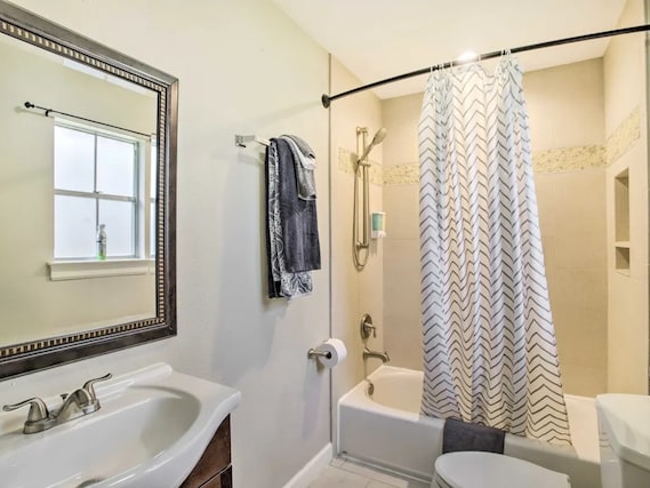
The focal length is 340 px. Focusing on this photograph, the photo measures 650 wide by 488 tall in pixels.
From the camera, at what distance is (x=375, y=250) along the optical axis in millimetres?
2704

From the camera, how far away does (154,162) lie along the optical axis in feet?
3.78

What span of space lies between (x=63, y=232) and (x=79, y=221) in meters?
0.05

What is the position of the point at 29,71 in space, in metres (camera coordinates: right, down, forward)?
(-0.76, -0.44, 0.90)

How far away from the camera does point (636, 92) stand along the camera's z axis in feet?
5.01

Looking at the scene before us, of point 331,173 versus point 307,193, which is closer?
point 307,193

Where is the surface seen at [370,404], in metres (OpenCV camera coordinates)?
(0.29, 1.02, 2.15)

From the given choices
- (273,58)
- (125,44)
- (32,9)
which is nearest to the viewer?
(32,9)

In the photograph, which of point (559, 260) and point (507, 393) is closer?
point (507, 393)

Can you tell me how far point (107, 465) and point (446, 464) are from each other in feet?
4.18

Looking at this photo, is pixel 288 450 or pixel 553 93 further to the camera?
pixel 553 93

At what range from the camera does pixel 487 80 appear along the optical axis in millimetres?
1737

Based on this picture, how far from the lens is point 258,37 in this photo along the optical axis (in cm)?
158

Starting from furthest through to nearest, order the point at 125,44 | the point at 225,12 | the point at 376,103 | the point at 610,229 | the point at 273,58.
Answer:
the point at 376,103, the point at 610,229, the point at 273,58, the point at 225,12, the point at 125,44

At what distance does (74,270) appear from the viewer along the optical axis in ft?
3.23

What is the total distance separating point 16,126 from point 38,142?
0.05m

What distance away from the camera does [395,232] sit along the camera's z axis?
109 inches

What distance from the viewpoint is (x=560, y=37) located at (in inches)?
76.9

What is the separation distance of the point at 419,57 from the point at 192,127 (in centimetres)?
165

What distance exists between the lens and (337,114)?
220 cm

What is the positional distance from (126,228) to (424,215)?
1379 millimetres

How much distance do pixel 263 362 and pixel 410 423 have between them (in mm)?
956

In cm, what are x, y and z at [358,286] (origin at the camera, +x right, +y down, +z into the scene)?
(24, 31, 245)
